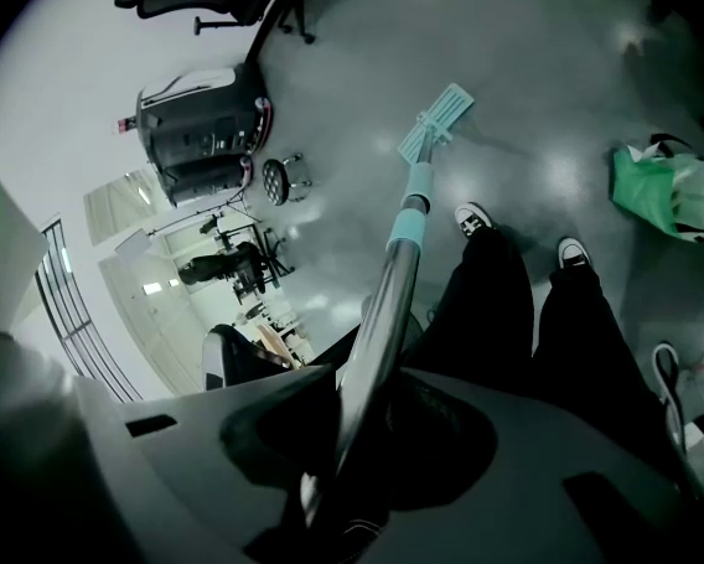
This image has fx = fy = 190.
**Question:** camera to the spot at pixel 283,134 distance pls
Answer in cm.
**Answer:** Its depth is about 121.5 centimeters.

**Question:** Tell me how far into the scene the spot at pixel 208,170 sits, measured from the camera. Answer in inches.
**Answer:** Somewhere near 62.9 inches.

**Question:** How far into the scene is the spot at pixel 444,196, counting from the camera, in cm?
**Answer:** Its depth is about 67.5 centimeters.

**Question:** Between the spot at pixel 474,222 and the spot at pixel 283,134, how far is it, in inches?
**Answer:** Just about 60.2 inches.

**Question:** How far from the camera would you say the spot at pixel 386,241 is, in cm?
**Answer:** 101.5 centimeters.

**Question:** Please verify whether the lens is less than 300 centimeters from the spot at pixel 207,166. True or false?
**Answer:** true

